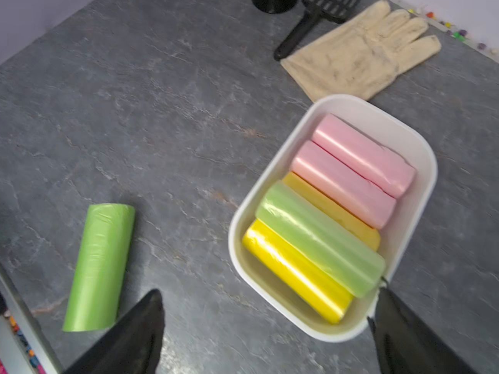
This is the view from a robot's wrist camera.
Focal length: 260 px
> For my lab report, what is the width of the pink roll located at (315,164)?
0.042 metres.
